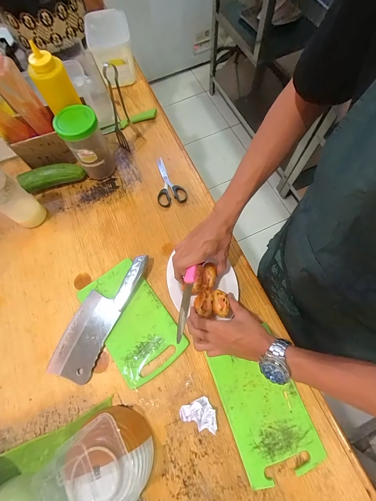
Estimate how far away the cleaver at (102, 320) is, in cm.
48.2
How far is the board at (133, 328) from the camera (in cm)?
48.4
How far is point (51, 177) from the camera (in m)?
0.577
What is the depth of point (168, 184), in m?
0.603
